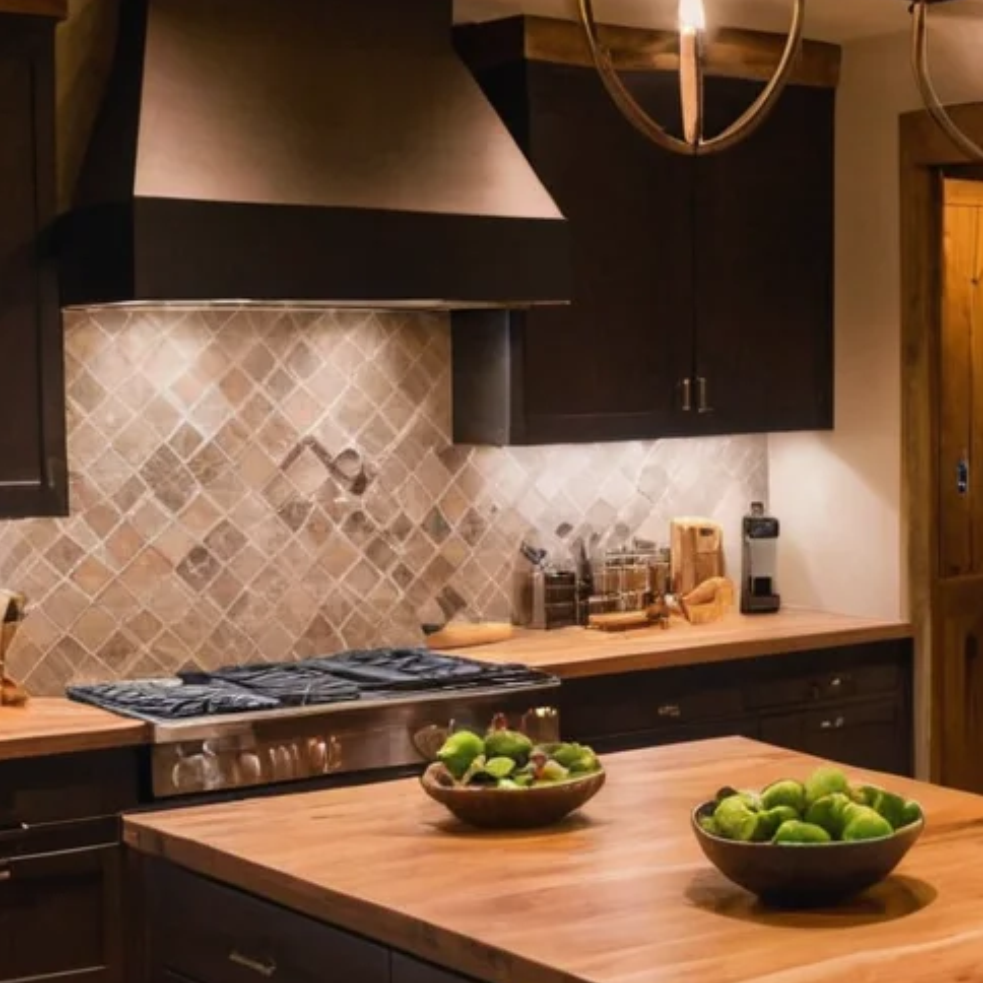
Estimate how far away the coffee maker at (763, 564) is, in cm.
691.8
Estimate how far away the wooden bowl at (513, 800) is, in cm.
364.3
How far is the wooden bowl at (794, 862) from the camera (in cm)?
308.8
